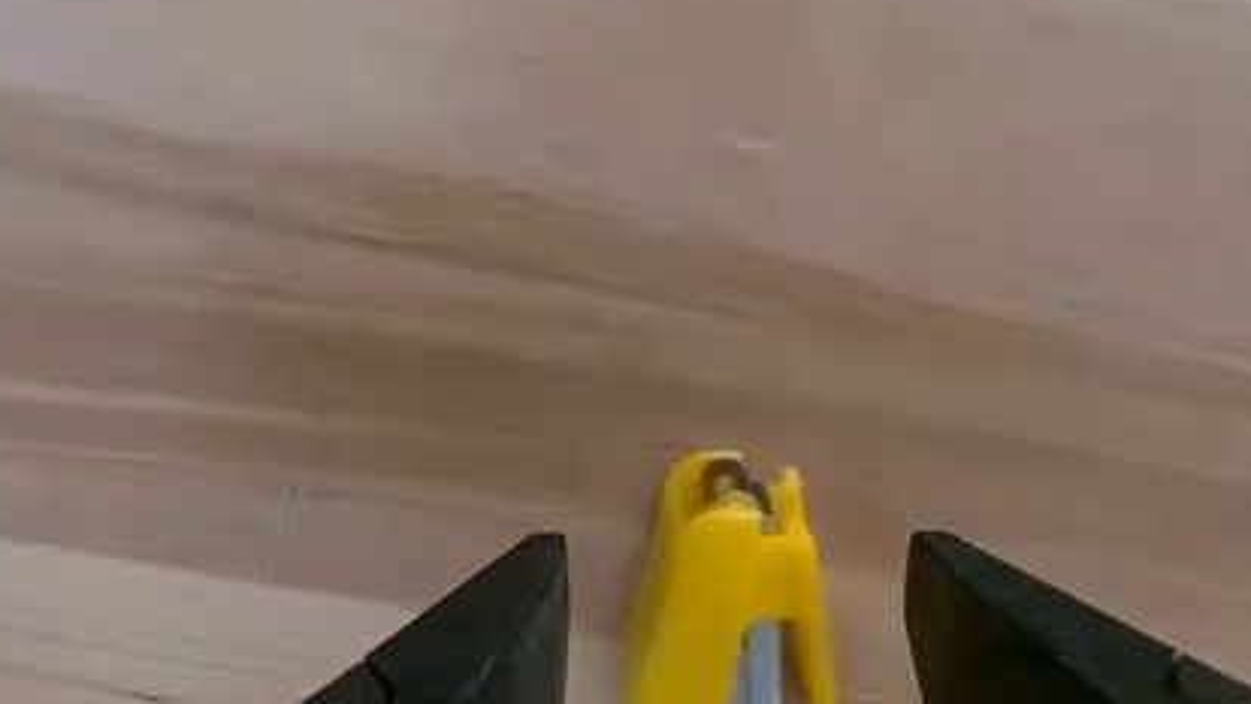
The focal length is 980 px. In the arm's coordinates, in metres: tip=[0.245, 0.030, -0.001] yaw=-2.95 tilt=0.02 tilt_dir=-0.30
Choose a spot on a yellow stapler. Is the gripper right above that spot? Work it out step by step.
Yellow stapler: pixel (729, 632)
Where the gripper would land: (746, 571)
Gap right in the image ≈ -0.003 m
Gap up in the image ≈ -0.004 m
Image right, in the arm's axes = (cos(yaw), sin(yaw)) = (cos(-2.95), sin(-2.95)) = (-0.982, -0.190)
Image up, in the arm's axes = (-sin(yaw), cos(yaw)) = (0.190, -0.982)
Move = gap right × image right + gap up × image up = -0.003 × (-0.982, -0.190) + (-0.004) × (0.190, -0.982) = (0.002, 0.004) m
Goal = tip + move = (0.245, 0.030) + (0.002, 0.004) = (0.247, 0.034) m
Distance to move = √(0.002² + 0.004²) = 0.004 m
Lined up (within 0.02 m)? 0.004 < 0.02, so yes
